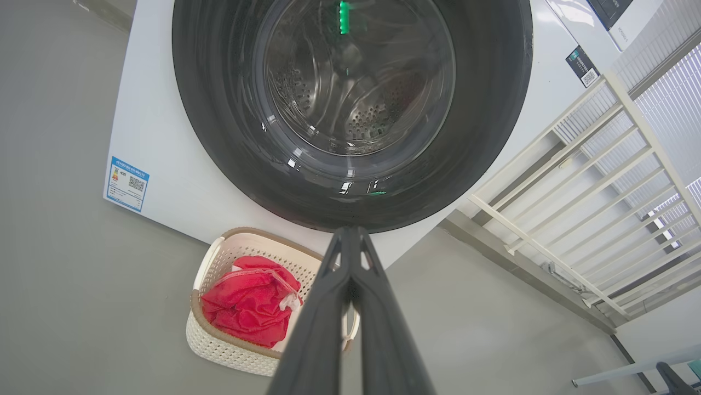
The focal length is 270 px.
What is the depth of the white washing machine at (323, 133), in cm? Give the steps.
Actual size ≈ 71.3 cm
Endpoints: (112, 133), (539, 133)
Apparent size = 539 − 112 = 427 px
Distance = focal length × actual size ÷ apparent size = 270 × 71.3 ÷ 427 = 45.1 cm
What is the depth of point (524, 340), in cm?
112.8
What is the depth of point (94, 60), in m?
0.811
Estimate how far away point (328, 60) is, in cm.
41.4
